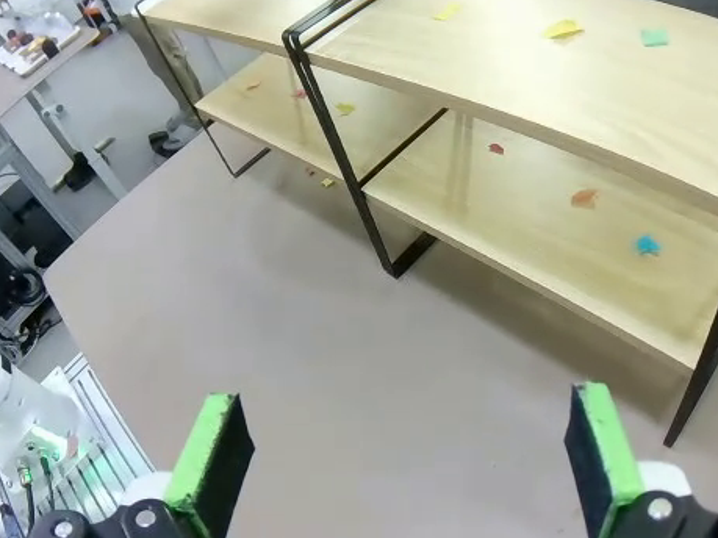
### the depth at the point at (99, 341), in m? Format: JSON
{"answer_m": 0.834}

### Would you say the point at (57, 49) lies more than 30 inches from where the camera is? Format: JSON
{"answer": true}

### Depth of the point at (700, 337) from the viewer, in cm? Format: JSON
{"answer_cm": 39.4}

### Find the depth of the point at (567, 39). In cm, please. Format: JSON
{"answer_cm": 38.2}

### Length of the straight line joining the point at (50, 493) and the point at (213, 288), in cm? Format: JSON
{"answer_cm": 47.1}

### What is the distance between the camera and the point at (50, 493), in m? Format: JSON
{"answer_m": 0.814}

